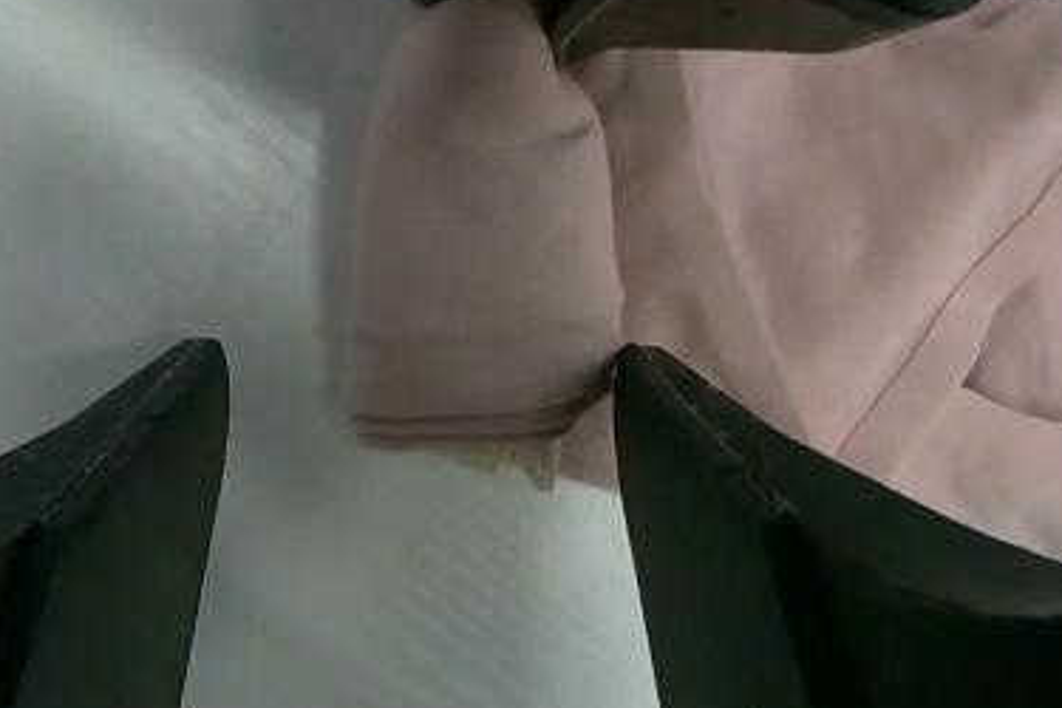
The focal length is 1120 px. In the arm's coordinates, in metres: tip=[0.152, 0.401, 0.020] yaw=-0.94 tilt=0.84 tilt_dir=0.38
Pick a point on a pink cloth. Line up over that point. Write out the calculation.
Pink cloth: at (918, 242)
Where the gripper would land: (397, 343)
Error right in the image ≈ 0.087 m
Error up in the image ≈ 0.011 m
Image right, in the arm's axes = (cos(yaw), sin(yaw)) = (cos(-0.94), sin(-0.94)) = (0.590, -0.808)
Image up, in the arm's axes = (-sin(yaw), cos(yaw)) = (0.808, 0.590)
Move = error right × image right + error up × image up = 0.087 × (0.590, -0.808) + 0.011 × (0.808, 0.590) = (0.060, -0.064) m
Goal = tip + move = (0.152, 0.401) + (0.060, -0.064) = (0.212, 0.337) m
Length of the move = √(0.060² + (-0.064)²) = 0.088 m
Lined up to begin with (within 0.02 m)? 0.088 ≥ 0.02, so no
